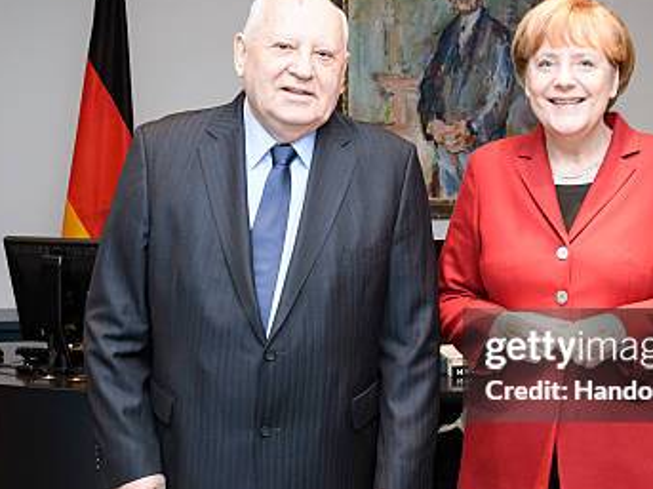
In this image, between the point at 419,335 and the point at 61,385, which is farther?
the point at 61,385

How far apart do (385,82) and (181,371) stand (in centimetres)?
405

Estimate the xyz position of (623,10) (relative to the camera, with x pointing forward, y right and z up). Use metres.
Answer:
(5.75, 1.60, 1.26)

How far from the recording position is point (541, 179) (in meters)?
1.77

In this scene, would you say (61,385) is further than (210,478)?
Yes

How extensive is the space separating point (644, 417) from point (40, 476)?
80.4 inches

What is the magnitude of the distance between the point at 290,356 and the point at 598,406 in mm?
508

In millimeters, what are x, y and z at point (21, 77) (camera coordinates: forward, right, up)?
(5258, -1471, 810)

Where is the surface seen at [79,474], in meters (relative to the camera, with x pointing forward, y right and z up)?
(3.18, -0.72, -0.67)

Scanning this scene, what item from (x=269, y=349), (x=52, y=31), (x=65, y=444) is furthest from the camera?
(x=52, y=31)

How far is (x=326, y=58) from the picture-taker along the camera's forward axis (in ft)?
5.34

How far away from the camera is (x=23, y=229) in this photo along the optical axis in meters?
5.31

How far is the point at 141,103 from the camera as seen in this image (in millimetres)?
5395

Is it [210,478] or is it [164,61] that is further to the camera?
[164,61]

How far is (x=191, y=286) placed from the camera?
1617mm

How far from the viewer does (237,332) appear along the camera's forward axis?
1.61m

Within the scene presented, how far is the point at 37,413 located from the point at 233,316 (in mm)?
1780

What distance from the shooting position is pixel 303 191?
5.54 feet

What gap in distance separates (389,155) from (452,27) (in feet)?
13.1

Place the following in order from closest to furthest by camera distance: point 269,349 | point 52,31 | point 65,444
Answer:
1. point 269,349
2. point 65,444
3. point 52,31

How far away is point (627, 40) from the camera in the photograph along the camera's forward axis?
172 cm

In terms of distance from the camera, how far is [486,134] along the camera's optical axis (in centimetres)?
563

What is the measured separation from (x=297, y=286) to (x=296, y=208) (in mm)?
140
